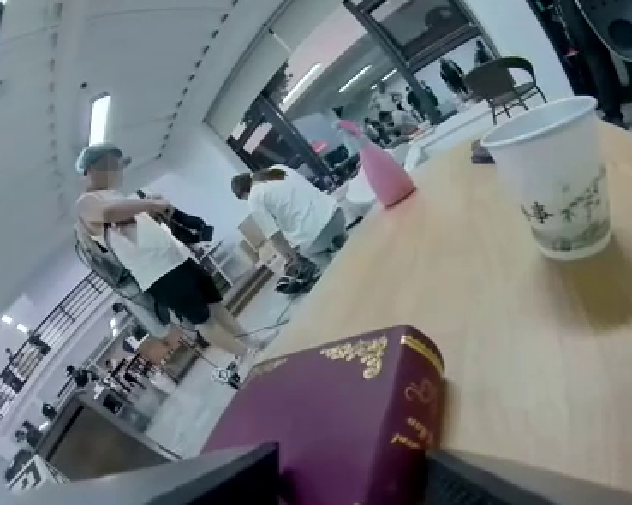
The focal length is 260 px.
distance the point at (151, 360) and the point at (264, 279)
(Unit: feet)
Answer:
6.9 ft.
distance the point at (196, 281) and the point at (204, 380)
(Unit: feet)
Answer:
4.8 ft.
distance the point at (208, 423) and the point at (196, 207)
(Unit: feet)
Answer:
12.4 ft.
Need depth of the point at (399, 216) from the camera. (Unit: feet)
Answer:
1.4 ft.
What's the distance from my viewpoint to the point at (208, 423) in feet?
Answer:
4.6 ft.
